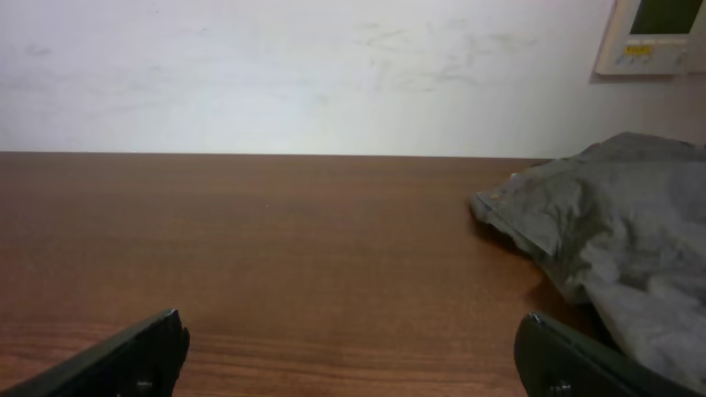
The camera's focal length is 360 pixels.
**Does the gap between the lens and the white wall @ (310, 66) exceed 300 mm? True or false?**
true

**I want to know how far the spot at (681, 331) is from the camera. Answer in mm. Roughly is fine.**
246 mm

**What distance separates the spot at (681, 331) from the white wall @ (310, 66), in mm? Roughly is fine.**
533 mm

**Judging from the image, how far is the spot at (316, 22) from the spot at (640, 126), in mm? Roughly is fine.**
566 mm

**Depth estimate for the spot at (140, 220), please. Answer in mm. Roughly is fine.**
460 mm

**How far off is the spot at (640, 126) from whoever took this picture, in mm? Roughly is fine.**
601 mm

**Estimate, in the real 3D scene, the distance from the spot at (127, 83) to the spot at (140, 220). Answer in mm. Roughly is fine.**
280 mm

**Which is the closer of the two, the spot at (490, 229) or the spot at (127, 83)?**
the spot at (490, 229)

